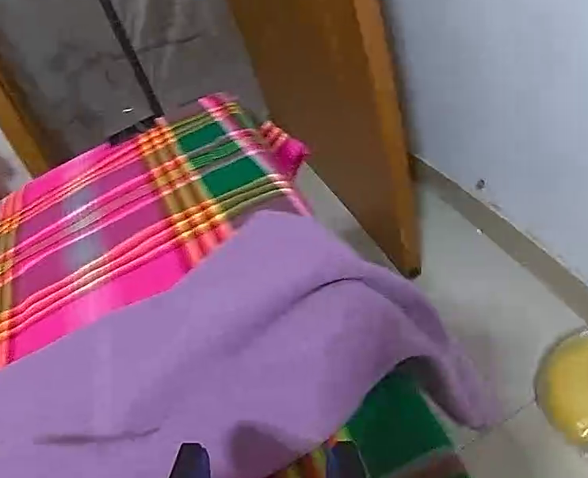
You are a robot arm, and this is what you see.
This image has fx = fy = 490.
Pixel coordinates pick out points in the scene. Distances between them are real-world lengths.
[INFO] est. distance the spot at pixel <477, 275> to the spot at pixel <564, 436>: 44 centimeters
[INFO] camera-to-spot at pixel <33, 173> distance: 136 centimeters
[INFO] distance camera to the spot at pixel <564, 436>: 72 centimeters
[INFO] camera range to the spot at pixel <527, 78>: 80 centimeters
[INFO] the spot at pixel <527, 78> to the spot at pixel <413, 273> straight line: 53 centimeters
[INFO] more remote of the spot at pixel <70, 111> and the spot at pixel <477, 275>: the spot at pixel <70, 111>
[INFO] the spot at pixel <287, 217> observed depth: 23 centimeters
